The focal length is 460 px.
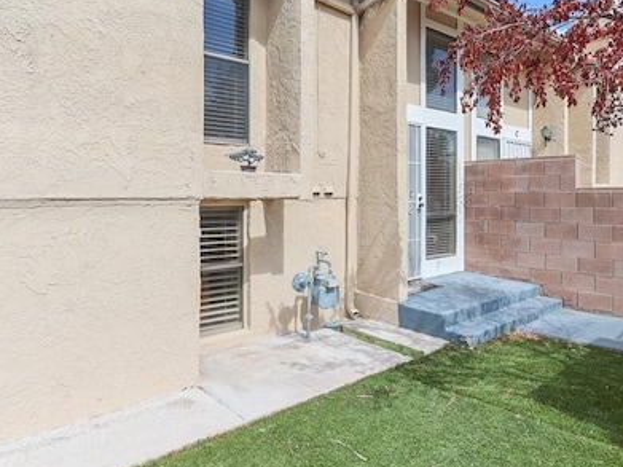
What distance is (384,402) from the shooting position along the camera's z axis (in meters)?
5.11

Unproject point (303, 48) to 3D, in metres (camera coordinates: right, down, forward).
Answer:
(-0.09, -2.55, 6.28)

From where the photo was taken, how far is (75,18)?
14.9 feet

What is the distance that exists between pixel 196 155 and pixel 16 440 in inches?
121

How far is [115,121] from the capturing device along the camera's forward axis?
4812 mm

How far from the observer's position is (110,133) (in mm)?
4797

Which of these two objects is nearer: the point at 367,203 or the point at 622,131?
the point at 367,203

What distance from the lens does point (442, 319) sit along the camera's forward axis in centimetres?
705

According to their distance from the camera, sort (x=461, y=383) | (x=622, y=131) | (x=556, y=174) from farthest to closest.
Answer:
1. (x=622, y=131)
2. (x=556, y=174)
3. (x=461, y=383)

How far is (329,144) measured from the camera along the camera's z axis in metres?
7.69

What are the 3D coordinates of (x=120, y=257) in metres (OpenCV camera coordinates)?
(-1.87, 0.22, 4.96)

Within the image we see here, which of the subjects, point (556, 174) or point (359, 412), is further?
point (556, 174)

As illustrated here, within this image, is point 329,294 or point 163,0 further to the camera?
point 329,294

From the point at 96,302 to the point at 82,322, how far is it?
217 millimetres

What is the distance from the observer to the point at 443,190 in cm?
973

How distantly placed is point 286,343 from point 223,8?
488 centimetres

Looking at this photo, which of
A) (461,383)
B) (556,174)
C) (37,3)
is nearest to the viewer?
(37,3)

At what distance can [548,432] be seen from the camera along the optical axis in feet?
14.0

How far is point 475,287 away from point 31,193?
7216mm

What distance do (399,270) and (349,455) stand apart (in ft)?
12.7

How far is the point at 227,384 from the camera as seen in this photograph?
5.63 m

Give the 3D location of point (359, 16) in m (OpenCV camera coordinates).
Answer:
(0.85, -3.76, 7.75)

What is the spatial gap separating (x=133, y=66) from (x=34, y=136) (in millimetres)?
1129
